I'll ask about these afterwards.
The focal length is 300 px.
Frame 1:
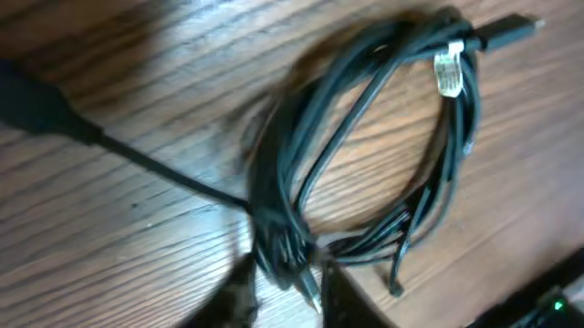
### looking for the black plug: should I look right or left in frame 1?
left

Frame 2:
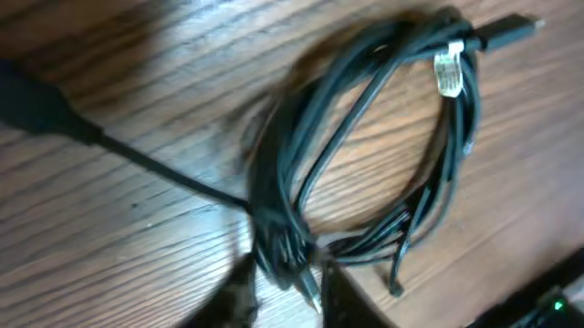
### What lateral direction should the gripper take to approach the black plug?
left

